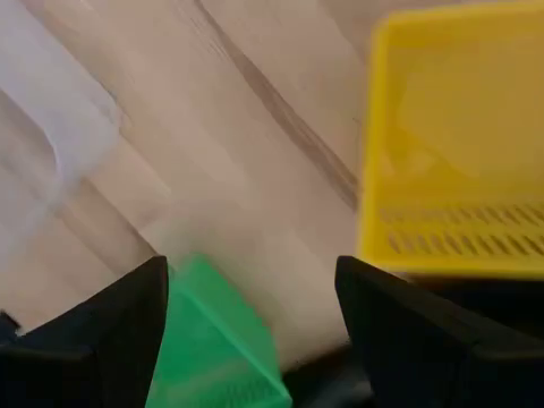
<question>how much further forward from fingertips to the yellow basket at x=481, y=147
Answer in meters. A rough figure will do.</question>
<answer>0.10 meters.</answer>
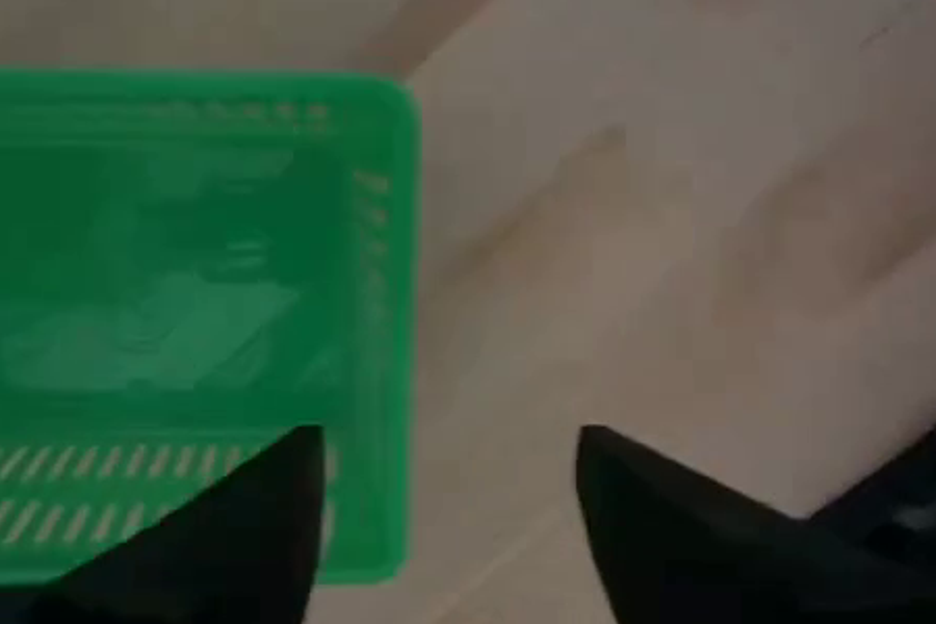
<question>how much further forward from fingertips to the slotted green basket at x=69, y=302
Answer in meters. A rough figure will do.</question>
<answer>0.09 meters.</answer>
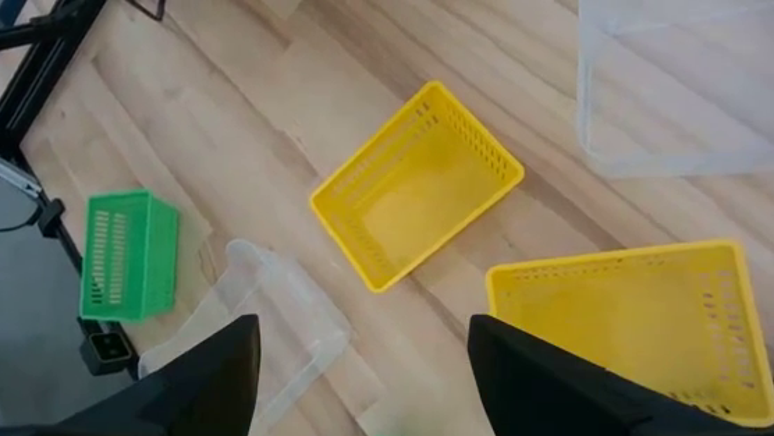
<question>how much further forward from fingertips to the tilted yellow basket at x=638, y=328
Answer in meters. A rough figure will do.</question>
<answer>0.20 meters.</answer>
